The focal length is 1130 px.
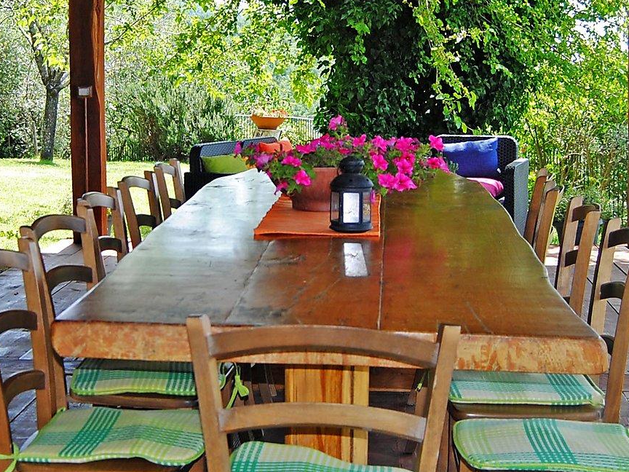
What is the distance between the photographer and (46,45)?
50.5 ft

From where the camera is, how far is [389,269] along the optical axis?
10.2 ft

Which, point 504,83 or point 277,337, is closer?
point 277,337

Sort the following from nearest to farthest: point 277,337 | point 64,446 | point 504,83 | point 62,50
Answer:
point 277,337, point 64,446, point 504,83, point 62,50

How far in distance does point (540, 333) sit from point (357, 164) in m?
1.52

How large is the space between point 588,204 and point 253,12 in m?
8.48

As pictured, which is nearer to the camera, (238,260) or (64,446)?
(64,446)

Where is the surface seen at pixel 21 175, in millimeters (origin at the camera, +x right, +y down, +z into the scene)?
(-3925, -815, 14925)

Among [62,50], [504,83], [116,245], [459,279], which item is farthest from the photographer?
[62,50]

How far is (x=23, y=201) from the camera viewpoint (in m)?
12.4

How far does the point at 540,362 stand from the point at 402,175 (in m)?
1.84

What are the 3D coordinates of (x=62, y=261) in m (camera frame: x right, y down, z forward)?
(-1.70, 0.17, 7.57)

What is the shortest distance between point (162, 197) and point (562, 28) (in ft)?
23.3

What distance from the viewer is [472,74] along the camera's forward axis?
11.2 metres

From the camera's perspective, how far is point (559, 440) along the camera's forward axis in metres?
2.61

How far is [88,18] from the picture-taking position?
8.47 meters

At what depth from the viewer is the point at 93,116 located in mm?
8621

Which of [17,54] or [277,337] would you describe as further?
[17,54]

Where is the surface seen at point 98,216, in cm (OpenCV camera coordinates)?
(-150, -13, 776)

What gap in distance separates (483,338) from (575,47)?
968 cm

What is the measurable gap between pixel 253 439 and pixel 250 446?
1.00 m

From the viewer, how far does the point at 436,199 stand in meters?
4.97

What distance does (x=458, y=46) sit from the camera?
11.2m
